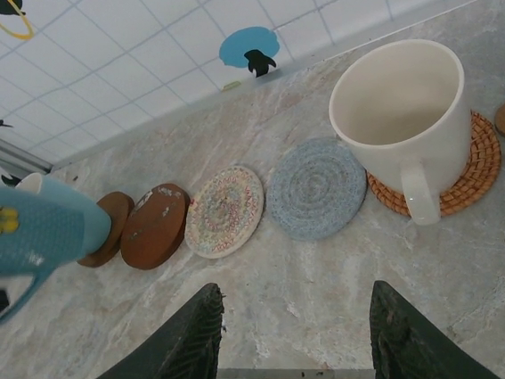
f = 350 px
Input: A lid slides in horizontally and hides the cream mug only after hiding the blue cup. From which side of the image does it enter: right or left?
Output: left
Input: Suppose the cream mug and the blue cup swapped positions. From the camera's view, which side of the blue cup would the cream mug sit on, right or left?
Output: left
